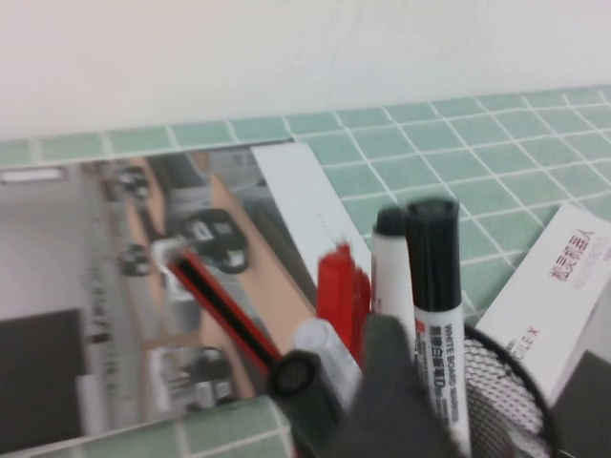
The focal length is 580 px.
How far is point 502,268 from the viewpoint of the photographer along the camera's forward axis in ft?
1.29

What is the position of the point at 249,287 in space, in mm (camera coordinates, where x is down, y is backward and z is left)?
(32, -348, 30)

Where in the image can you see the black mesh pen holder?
[501, 383]

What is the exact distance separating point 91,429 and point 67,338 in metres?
0.06

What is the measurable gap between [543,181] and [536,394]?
12.07 inches

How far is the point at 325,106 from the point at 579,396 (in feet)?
1.00

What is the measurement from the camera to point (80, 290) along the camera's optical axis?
331 millimetres

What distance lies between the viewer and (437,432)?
70 mm

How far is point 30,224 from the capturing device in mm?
363

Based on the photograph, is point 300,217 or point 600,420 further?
point 300,217

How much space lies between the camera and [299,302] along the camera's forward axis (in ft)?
1.13

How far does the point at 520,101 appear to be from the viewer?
568 mm

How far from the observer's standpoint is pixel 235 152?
445 millimetres

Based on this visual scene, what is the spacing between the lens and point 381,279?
0.18m

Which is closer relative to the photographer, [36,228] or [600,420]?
[600,420]

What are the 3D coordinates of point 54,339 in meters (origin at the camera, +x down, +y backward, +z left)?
(0.055, -0.306, 0.128)

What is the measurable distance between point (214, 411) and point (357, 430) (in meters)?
0.24

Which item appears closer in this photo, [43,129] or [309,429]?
[309,429]
